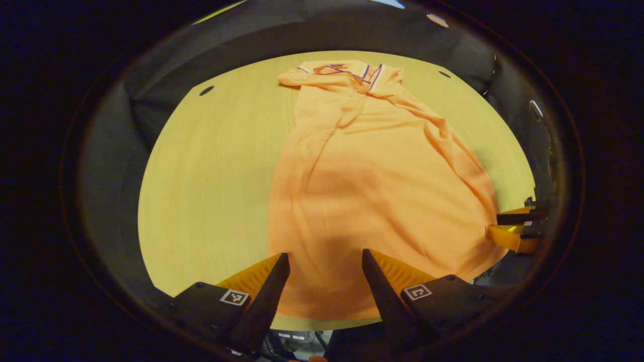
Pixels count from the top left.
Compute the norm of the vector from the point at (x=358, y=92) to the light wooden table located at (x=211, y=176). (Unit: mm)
286 millimeters
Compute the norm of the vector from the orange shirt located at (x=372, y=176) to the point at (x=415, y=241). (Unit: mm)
95 millimeters
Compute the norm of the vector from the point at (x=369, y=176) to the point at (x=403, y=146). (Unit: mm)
75 millimeters
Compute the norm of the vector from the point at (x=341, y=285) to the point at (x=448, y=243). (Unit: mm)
133 millimeters
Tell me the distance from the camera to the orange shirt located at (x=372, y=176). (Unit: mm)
172 millimeters
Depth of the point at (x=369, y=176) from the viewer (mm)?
173 millimeters
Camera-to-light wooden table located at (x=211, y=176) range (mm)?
201 millimeters
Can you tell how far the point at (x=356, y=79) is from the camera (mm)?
229 millimeters
